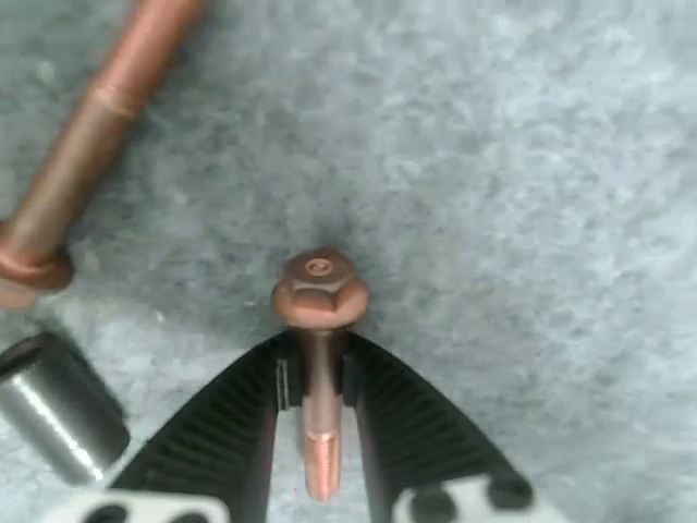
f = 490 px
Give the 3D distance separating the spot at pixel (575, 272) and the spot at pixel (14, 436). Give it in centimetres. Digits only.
15.4
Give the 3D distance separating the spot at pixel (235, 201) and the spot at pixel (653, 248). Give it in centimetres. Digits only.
9.9
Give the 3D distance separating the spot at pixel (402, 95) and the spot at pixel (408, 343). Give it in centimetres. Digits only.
6.2
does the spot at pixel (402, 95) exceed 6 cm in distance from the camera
yes
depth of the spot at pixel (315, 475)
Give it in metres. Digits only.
0.126
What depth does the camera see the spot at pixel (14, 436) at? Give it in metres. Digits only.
0.134
